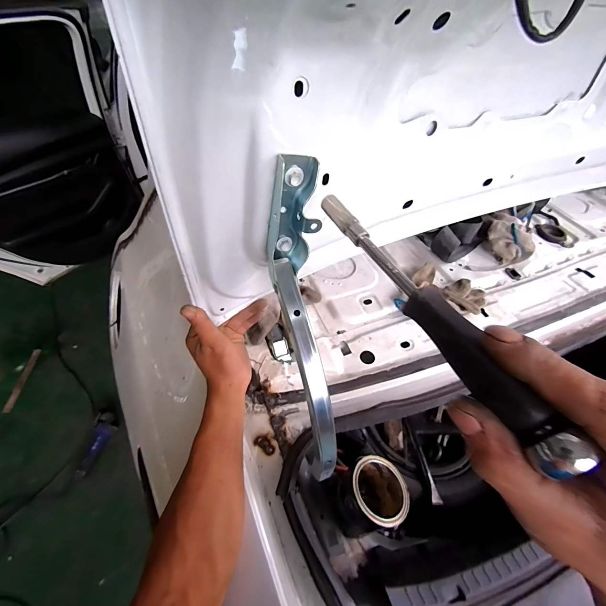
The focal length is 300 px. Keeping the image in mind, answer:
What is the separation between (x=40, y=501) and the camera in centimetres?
124.1

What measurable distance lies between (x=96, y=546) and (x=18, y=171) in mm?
1554

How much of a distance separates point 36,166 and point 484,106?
144.0cm

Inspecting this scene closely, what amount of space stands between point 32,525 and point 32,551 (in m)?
0.09

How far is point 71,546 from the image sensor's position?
125.9 centimetres

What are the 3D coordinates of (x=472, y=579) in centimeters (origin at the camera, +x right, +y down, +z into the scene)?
(32.8, 53.6, 57.9)

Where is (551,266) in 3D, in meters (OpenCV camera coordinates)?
(0.553, -0.081, 0.666)

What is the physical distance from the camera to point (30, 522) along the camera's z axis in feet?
3.98

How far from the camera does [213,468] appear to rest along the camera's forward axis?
0.35 meters

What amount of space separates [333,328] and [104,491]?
1513 mm

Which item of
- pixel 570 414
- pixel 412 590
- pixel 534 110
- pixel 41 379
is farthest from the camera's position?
pixel 41 379

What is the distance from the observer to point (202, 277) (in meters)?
0.33

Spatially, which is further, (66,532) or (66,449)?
(66,449)

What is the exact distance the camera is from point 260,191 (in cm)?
26.3

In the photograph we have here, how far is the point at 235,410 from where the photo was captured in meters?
0.38

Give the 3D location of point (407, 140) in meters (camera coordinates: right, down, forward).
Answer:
(0.119, -0.185, 0.341)

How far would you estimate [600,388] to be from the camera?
0.11 m

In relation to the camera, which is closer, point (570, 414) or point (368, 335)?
point (570, 414)

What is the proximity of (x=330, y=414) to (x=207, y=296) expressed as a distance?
0.19 m

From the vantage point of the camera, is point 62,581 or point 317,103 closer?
point 317,103

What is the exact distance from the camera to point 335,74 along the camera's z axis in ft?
0.73

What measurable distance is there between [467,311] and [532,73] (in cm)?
34.7

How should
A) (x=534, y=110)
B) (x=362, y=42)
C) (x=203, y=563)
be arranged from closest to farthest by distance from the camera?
(x=362, y=42) → (x=203, y=563) → (x=534, y=110)
